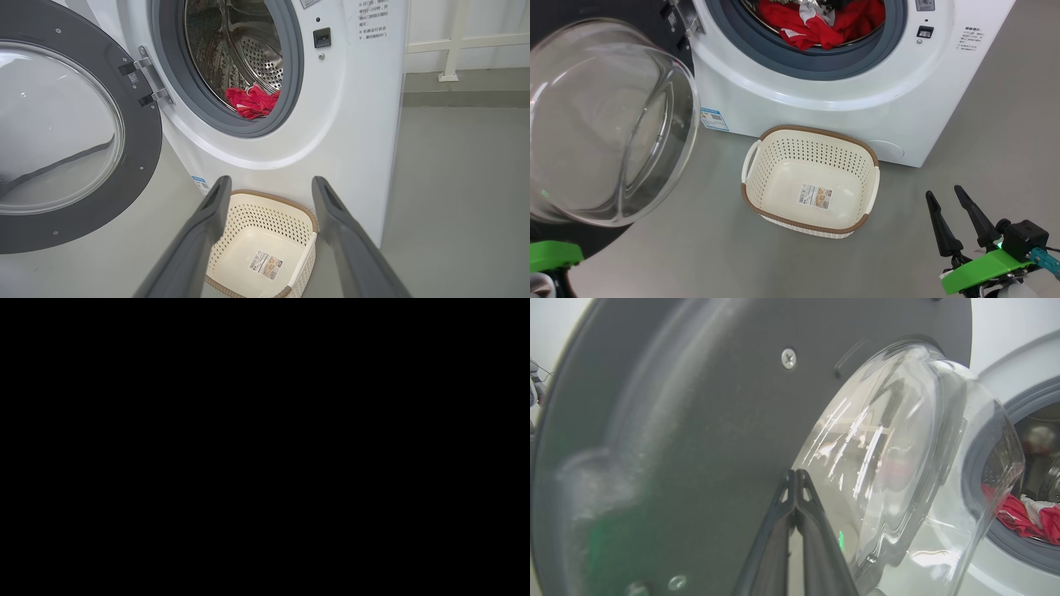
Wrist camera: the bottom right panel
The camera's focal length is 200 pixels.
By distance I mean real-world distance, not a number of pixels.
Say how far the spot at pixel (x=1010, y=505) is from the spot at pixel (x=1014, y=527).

4.3 cm.

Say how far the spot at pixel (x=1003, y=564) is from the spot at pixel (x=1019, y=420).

29.0 cm.

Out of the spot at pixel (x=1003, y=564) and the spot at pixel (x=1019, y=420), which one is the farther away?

The spot at pixel (x=1003, y=564).

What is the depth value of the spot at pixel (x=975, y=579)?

40.7 cm.

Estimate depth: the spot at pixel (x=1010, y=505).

39.6 cm.

